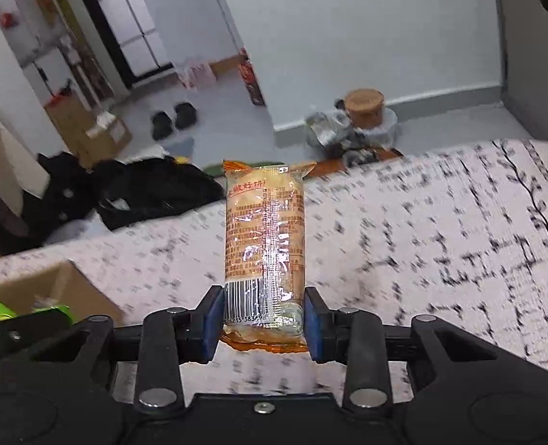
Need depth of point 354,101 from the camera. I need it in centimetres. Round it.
111 centimeters
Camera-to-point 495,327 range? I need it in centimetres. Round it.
19 centimeters
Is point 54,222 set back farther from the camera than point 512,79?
yes
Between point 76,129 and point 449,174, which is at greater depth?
point 76,129
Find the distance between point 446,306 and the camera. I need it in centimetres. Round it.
21 centimeters
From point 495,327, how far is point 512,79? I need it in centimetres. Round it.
122 centimeters
